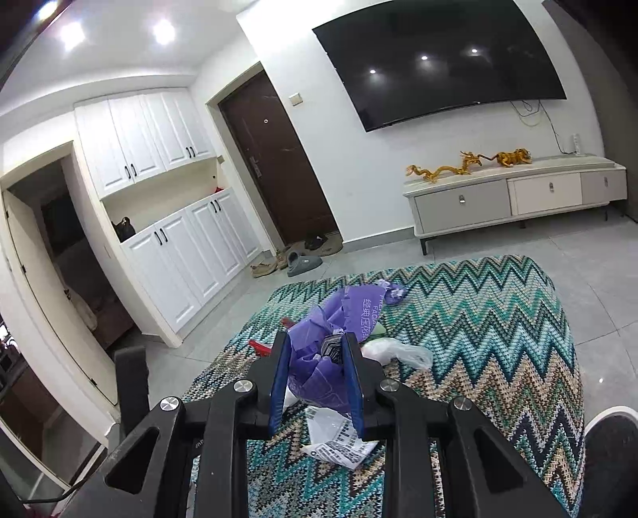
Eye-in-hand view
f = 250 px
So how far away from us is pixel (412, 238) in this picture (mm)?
Pixel (412, 238) sits about 1669mm away.
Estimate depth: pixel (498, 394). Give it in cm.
It's roughly 17.5cm from the lens.
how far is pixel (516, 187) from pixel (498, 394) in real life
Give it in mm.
Looks like 1381mm.
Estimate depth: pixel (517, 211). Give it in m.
About 1.030m from the camera.
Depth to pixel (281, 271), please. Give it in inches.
87.3in, roughly.
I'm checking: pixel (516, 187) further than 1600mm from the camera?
No
